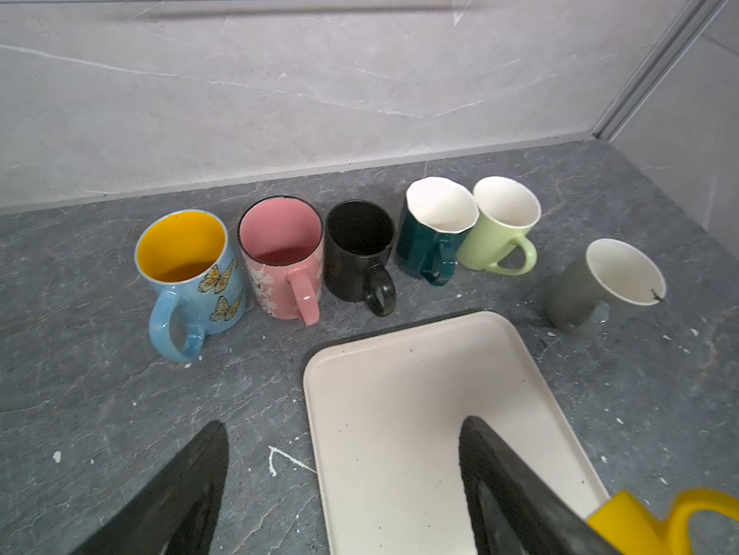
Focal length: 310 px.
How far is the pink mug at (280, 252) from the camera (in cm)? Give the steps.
Physical size: about 13.2 cm
Opposite edges: (280, 196), (280, 318)
Size in the image = 318 - 196 = 122 px
Distance = focal length * physical size / size in the image = 310 * 13.2 / 122 = 33.5 cm
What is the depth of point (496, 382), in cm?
36.3
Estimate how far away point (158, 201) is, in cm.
47.8
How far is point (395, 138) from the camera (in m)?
0.57
